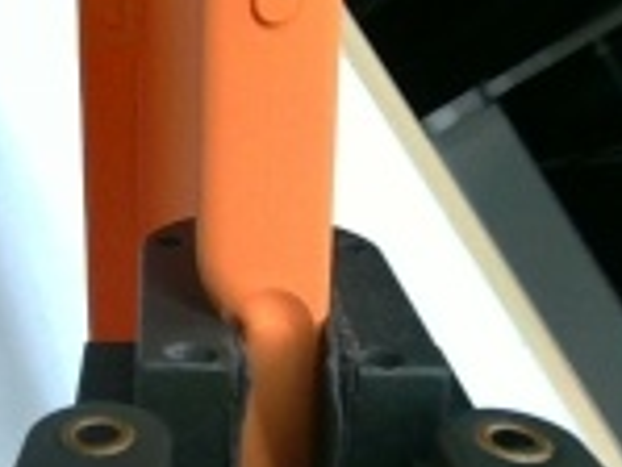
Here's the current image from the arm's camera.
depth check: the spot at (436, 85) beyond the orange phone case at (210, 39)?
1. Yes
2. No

1. Yes

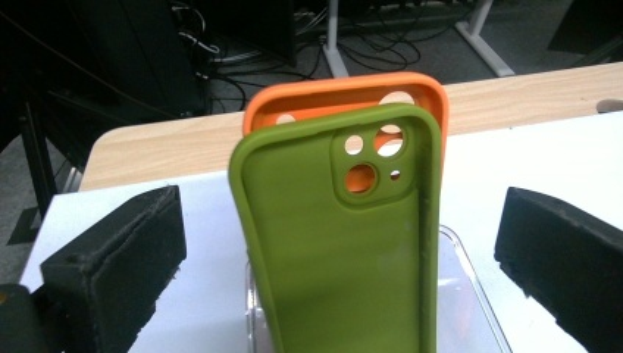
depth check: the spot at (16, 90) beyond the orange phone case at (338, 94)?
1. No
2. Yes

2. Yes

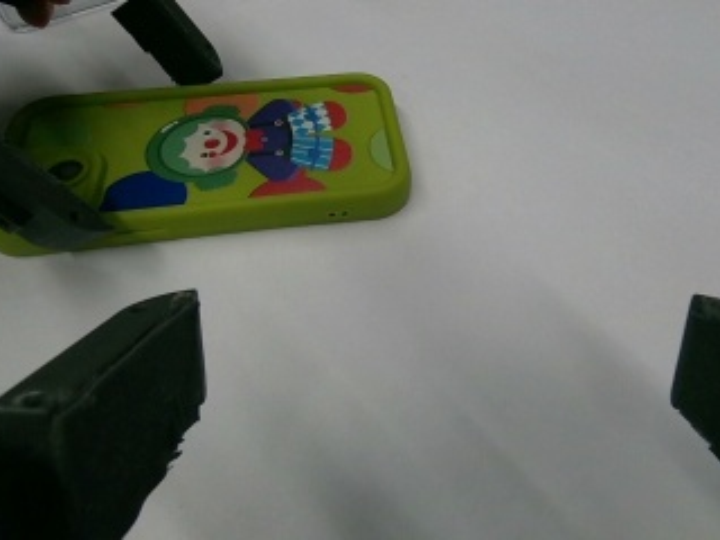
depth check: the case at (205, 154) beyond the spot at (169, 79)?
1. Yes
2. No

2. No

